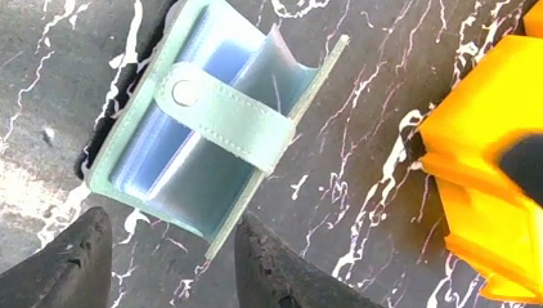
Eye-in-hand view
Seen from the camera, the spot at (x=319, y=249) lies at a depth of 36.5 cm.
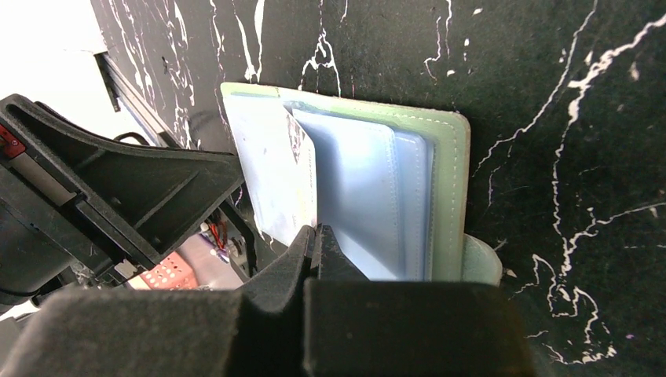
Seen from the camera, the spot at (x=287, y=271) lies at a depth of 9.1 cm.
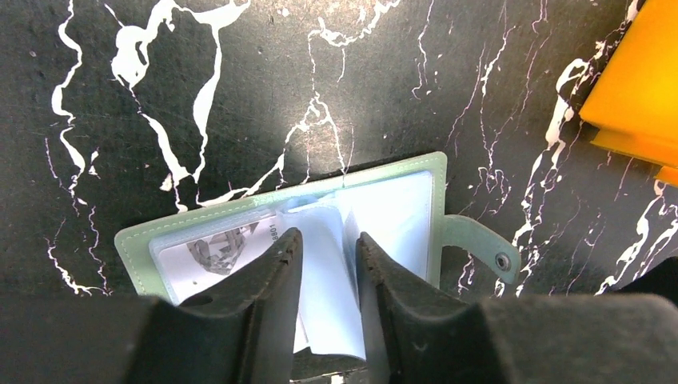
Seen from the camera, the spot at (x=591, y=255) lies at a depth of 27.6 cm.
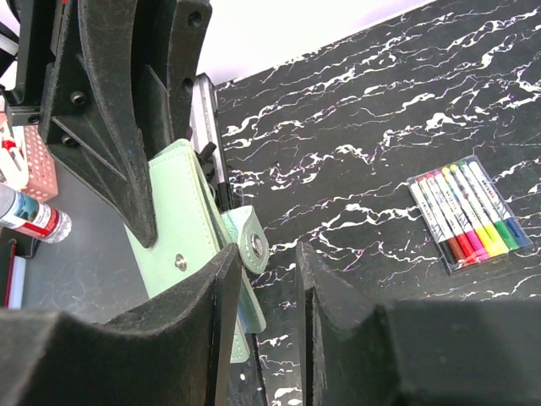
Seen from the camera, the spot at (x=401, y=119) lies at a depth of 58.7 cm.
